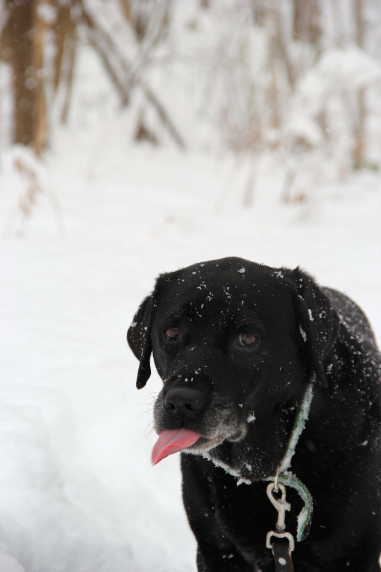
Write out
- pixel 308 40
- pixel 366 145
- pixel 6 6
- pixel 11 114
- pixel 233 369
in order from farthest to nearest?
1. pixel 308 40
2. pixel 366 145
3. pixel 11 114
4. pixel 6 6
5. pixel 233 369

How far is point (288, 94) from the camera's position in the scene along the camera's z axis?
983 centimetres

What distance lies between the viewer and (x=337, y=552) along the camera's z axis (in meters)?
1.78

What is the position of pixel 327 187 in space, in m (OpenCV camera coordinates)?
(2.46, -1.77, 9.05)

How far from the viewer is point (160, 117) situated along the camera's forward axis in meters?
10.8

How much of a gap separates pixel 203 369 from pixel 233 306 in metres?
0.26

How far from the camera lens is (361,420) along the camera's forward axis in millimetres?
1894

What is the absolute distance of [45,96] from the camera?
318 inches

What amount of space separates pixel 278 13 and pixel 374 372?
36.4 ft

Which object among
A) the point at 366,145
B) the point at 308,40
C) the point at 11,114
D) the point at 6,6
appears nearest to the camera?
the point at 6,6

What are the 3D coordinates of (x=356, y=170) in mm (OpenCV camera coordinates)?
(3527, -2450, 10734)

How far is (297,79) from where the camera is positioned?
1055 centimetres

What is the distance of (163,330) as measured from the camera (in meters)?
2.00

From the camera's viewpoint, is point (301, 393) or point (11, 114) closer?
point (301, 393)

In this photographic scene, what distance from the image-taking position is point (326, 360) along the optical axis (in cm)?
197

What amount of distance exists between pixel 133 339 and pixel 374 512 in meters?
1.18

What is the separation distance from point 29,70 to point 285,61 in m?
5.56

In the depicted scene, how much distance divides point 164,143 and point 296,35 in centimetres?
439

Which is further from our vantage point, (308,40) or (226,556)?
(308,40)

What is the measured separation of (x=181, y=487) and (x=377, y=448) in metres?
0.81

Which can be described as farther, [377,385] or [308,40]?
[308,40]

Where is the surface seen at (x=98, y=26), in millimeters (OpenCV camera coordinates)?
(-1781, -5038, 9797)

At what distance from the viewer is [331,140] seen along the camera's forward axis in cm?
905
